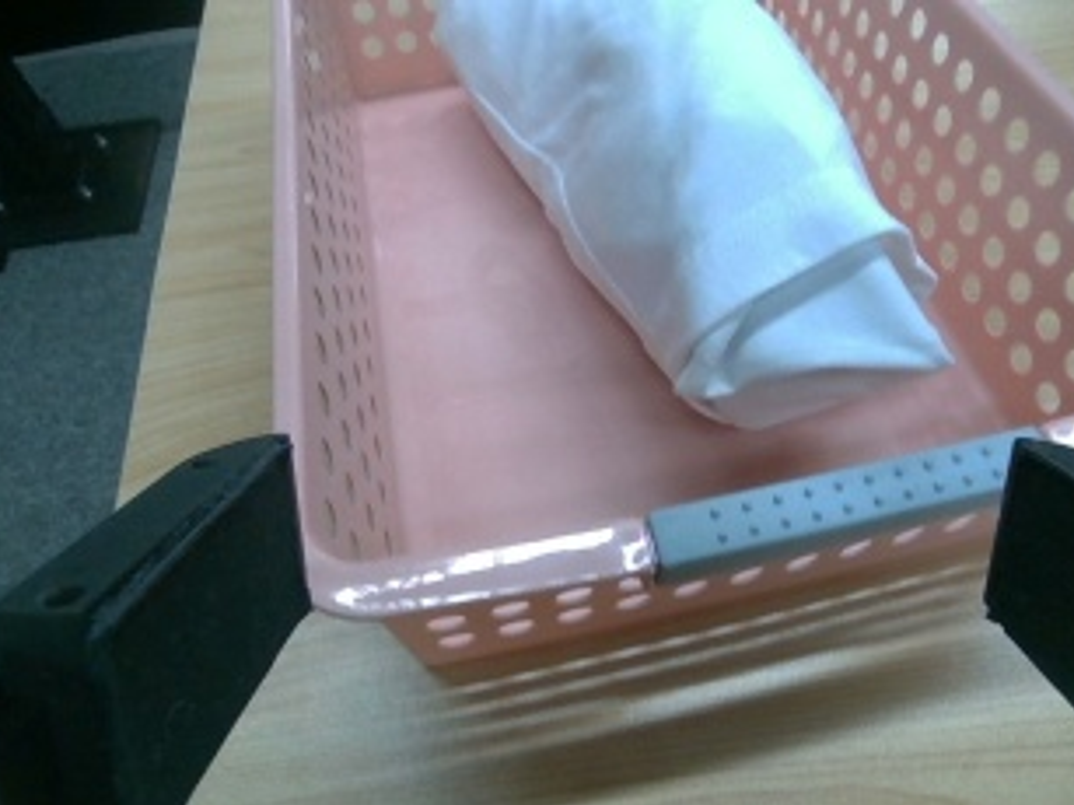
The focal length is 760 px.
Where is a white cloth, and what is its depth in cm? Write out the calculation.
Location: (659, 113)
Edges: (574, 260), (826, 96)
Span in the image = √((826 - 574)² + (260 - 96)²) = 301 px
True span ≈ 8.9 cm
Distance from the camera = focal length · true span / span in the image = 760 · 8.9 / 301 = 22.5 cm
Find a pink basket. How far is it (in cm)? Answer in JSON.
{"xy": [537, 512], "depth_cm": 23.1}
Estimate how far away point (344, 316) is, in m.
0.216
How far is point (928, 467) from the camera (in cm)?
14.0
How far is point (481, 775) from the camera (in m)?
0.192
